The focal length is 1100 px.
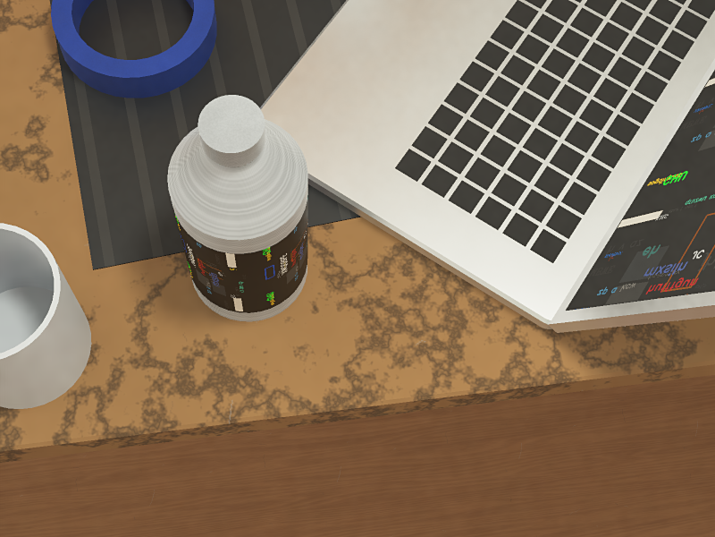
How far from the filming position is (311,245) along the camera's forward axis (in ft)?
2.18

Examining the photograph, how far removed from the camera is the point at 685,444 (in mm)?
1392

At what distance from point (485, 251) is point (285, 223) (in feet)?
0.53

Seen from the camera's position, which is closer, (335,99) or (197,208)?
(197,208)

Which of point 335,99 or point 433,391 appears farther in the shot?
point 335,99

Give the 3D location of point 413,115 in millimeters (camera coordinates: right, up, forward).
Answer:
(35, 95, 686)

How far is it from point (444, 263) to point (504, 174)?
6.9cm

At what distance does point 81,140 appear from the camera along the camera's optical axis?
2.240ft

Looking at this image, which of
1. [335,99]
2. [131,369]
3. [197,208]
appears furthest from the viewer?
[335,99]

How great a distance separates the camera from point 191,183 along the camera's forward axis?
1.724 ft

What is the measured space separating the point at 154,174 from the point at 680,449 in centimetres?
93.4

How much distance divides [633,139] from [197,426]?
0.32m

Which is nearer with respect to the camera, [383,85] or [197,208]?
[197,208]

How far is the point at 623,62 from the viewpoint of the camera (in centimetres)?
70.6

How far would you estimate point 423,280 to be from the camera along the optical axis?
659 millimetres

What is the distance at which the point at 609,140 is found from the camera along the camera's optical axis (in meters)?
0.68

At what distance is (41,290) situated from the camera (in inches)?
25.26

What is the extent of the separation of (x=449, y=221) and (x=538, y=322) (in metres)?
0.08

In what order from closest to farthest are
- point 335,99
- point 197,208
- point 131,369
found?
point 197,208 → point 131,369 → point 335,99

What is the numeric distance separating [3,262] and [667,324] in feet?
1.26

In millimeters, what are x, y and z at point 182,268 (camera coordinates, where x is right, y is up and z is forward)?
(-104, 0, 655)

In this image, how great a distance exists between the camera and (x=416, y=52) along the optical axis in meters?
0.70

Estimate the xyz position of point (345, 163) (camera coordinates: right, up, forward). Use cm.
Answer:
(-0.7, 6.4, 67.1)
